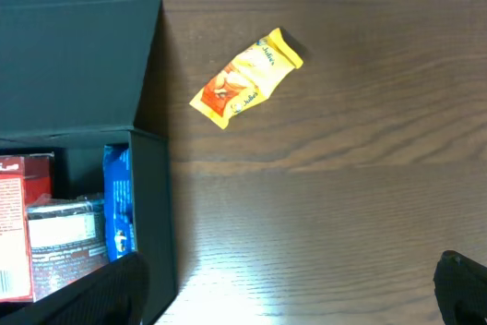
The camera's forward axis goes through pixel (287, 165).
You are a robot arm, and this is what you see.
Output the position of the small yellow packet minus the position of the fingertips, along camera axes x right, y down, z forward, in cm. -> (-4.9, -11.9, 22.7)
